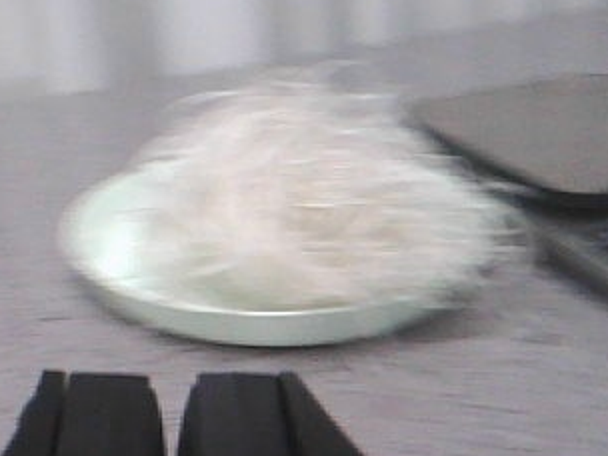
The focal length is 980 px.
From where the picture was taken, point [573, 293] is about 16.1 in away.
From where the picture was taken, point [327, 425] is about 4.0 in away.
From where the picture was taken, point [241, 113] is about 15.5 in away.
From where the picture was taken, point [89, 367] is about 14.3 in away.
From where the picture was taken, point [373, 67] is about 29.7 in away.
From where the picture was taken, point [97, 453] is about 3.7 in away.
